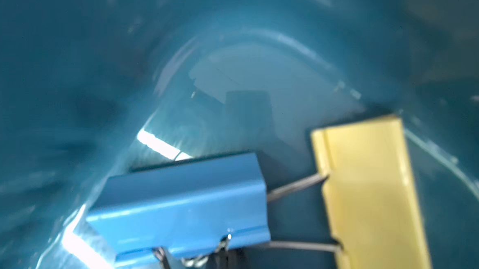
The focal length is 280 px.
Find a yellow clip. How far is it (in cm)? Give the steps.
Location: (385, 268)
Endpoints: (331, 234), (421, 216)
Apparent size = √((421 - 331)² + (234 - 216)²) = 92 px
Physical size ≈ 2.7 cm
Depth = focal length · physical size / apparent size = 280 · 2.7 / 92 = 8.2 cm
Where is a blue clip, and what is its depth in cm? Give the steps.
Location: (177, 207)
Endpoints: (94, 228), (266, 195)
Apparent size = √((266 - 94)² + (228 - 195)²) = 175 px
Physical size ≈ 5.2 cm
Depth = focal length · physical size / apparent size = 280 · 5.2 / 175 = 8.3 cm
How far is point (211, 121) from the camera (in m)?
0.093
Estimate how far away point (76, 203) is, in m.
0.094
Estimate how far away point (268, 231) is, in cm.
8.7
